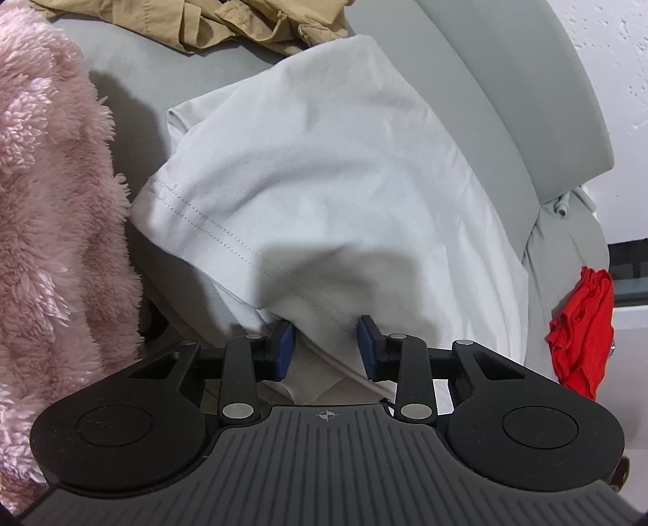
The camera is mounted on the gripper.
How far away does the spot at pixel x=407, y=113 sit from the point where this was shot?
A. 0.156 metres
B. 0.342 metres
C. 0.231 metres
C.
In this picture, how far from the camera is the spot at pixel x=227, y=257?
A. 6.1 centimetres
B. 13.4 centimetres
B.
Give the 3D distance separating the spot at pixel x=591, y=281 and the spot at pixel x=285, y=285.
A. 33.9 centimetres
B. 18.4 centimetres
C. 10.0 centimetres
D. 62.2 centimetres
D.
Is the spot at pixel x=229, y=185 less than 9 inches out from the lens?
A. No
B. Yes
B.
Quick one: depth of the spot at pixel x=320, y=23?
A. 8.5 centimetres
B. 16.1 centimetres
B.
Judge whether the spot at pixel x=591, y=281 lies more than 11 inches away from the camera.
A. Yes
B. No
A.
